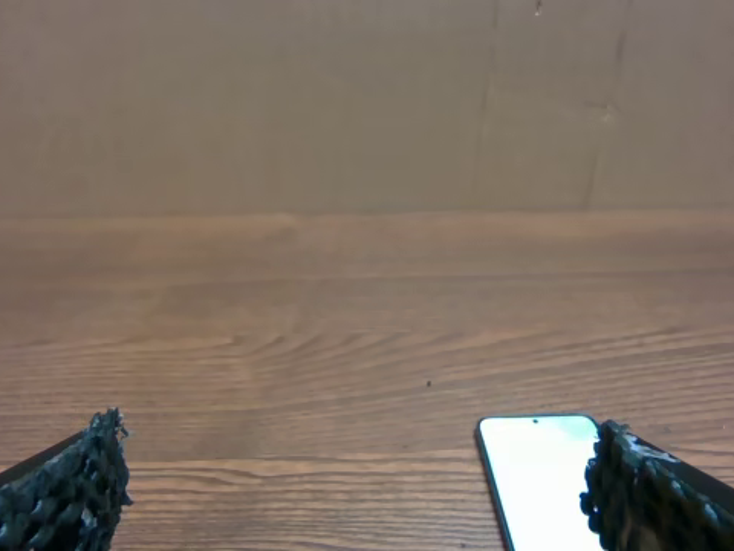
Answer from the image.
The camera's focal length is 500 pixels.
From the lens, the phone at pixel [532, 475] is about 0.28 metres away.
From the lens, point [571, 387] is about 0.35 metres away.
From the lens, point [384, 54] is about 0.54 metres away.
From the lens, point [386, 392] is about 0.35 metres away.
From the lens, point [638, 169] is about 0.61 metres away.
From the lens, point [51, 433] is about 0.31 metres away.
